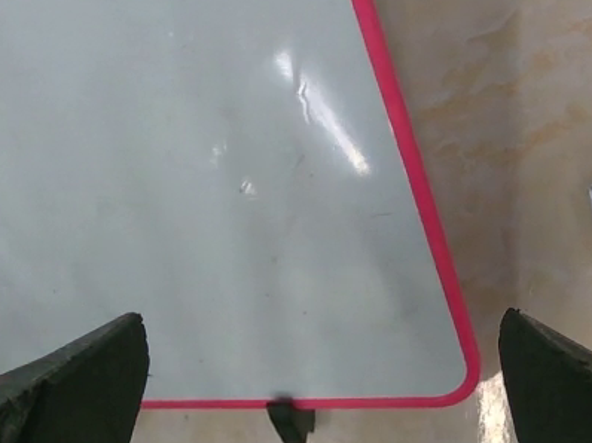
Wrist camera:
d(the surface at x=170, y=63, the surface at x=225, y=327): 13 centimeters.
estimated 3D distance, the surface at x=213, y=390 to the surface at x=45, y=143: 15 centimeters.
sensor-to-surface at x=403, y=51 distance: 31 centimeters.
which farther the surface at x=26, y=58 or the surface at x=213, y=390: The surface at x=213, y=390.
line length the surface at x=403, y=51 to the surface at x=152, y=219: 16 centimeters.
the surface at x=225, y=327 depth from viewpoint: 29 centimeters.
